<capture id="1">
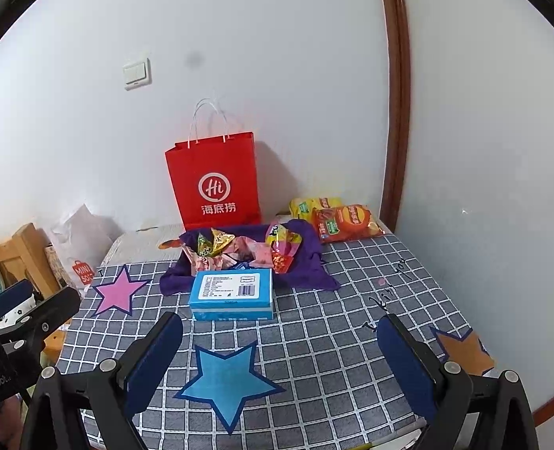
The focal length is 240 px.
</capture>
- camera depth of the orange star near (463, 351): 31 cm
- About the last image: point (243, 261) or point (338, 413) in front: Point (338, 413)
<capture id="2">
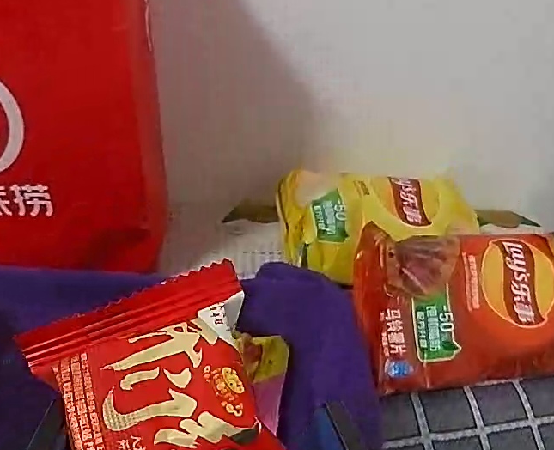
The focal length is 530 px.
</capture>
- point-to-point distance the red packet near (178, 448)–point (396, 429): 25 cm
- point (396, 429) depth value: 31 cm
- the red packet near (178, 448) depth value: 9 cm
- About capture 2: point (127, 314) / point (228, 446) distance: 4 cm
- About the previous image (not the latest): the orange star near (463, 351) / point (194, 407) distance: 49 cm
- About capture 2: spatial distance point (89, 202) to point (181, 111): 14 cm
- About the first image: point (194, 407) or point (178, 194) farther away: Point (178, 194)
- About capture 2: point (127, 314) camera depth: 11 cm
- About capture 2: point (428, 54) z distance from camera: 44 cm
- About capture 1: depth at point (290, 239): 61 cm
